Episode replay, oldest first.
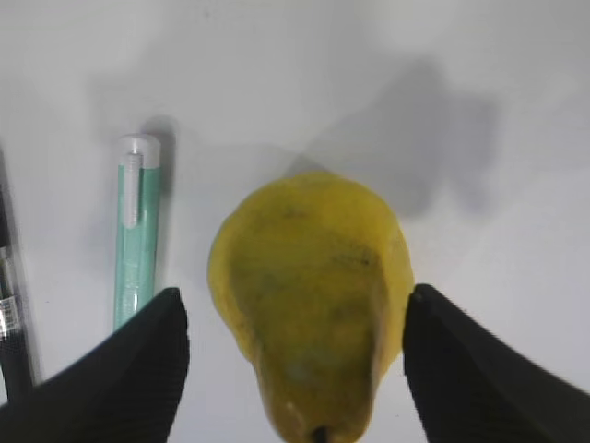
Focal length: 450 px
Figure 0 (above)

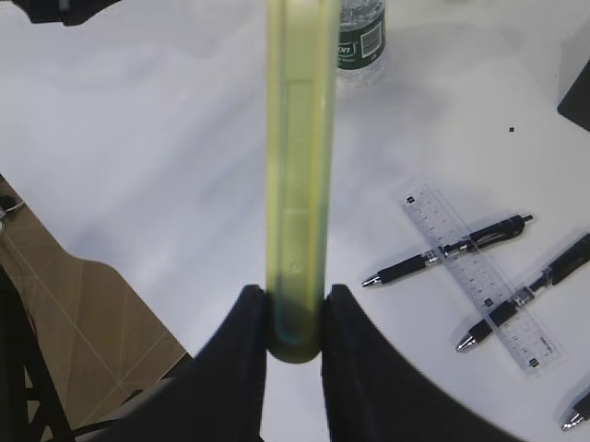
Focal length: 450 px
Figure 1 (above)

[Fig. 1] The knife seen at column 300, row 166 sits 98mm from the camera.
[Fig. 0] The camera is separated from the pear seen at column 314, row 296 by 111mm.
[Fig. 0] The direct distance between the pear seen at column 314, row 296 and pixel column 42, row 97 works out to 149mm.
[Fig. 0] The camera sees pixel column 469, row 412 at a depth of 79mm.
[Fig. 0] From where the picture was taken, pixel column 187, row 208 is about 189mm away.
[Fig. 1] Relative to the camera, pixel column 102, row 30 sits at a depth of 540mm.
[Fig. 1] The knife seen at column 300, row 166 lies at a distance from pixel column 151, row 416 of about 55mm.
